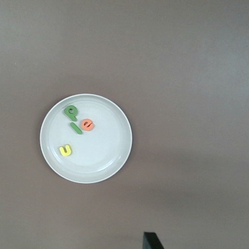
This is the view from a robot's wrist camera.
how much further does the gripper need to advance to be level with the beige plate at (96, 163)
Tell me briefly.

40.2 cm or so.

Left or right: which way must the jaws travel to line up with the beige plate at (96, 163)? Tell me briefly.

My answer: right.

